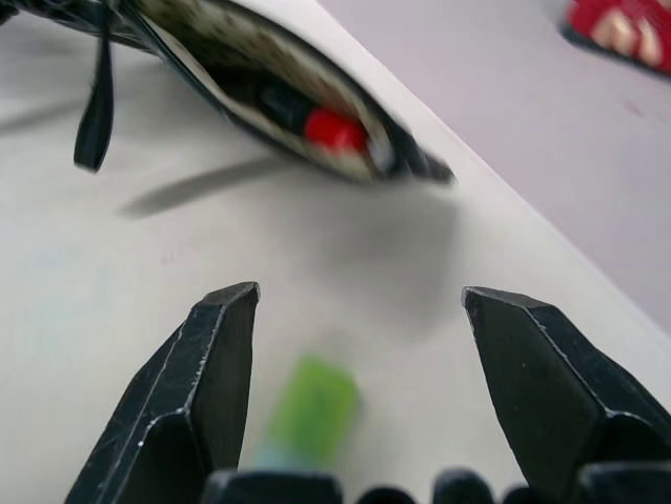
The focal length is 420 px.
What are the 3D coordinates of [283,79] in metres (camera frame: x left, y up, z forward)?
(0.024, 0.080, 0.192)

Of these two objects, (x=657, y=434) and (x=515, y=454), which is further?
(x=515, y=454)

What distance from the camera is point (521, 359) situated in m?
0.077

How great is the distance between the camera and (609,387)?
62 mm

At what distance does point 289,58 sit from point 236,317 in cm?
13.5

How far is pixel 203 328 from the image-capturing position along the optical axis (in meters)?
0.072

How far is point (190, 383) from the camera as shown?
6.2 cm

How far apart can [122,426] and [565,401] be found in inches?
2.64

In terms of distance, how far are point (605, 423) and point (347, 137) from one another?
5.76 inches

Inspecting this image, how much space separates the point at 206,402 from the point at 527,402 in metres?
0.056

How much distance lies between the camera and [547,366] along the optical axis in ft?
0.228

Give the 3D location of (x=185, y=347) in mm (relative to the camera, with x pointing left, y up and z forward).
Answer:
(25, -16, 68)

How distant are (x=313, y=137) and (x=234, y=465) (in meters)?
0.145

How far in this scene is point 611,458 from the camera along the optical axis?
0.201ft

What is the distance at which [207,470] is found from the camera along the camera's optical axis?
0.063 m

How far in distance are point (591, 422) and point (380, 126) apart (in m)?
0.138

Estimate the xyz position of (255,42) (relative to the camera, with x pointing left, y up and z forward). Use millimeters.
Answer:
(36, 93, 182)

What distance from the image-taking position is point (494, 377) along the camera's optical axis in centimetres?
8.9

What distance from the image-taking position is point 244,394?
8.3 centimetres
